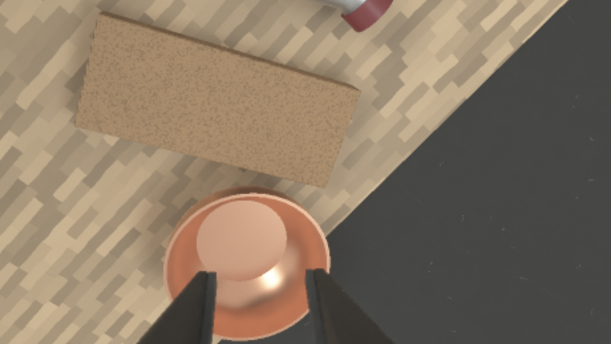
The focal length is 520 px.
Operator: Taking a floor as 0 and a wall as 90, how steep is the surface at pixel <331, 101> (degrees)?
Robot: 0
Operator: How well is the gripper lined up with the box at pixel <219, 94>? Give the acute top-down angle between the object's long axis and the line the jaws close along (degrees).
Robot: 19
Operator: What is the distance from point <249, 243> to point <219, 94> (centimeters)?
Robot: 12
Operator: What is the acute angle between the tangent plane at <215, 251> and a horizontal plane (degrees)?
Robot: 0
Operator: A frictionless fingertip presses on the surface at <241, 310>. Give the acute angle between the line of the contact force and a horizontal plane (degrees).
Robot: 30
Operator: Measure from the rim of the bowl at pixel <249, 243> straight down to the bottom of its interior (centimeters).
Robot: 4
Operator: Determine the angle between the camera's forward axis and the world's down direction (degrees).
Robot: 25
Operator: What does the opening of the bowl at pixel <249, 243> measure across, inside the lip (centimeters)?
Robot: 11
